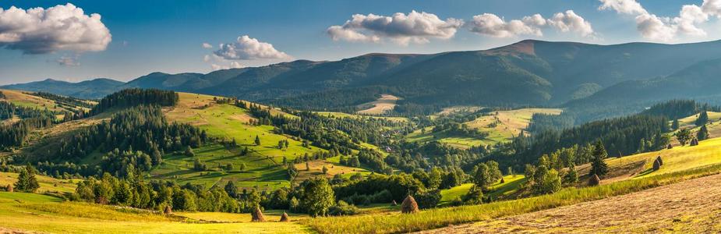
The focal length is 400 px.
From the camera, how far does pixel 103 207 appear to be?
64.5 meters

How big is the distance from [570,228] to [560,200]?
1146 centimetres

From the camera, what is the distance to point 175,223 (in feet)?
158

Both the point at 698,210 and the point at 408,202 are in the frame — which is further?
the point at 408,202

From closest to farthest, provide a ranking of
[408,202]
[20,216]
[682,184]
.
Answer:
1. [682,184]
2. [20,216]
3. [408,202]

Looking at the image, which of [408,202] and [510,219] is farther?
[408,202]

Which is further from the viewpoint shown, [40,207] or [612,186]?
[40,207]

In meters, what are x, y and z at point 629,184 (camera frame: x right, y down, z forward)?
(25.32, 6.35, 37.78)

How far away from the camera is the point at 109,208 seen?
6562 cm

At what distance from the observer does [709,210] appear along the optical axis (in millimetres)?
23000

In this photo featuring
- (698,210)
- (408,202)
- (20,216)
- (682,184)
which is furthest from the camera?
(408,202)

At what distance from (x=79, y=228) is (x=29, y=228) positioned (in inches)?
140

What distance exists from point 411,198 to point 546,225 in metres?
48.4

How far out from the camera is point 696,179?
37312 millimetres

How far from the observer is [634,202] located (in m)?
30.4

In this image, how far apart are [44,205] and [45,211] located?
4272 millimetres

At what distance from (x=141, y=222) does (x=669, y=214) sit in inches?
1991

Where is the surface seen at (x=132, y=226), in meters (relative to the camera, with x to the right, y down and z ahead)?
(-22.59, 10.83, 39.69)

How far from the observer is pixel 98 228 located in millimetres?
36438

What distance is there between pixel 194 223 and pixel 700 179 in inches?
2133

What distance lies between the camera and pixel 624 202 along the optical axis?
30.9m

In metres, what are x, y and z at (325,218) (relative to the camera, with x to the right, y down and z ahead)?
(-3.63, 10.52, 41.50)

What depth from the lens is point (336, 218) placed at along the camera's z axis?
39.8 meters
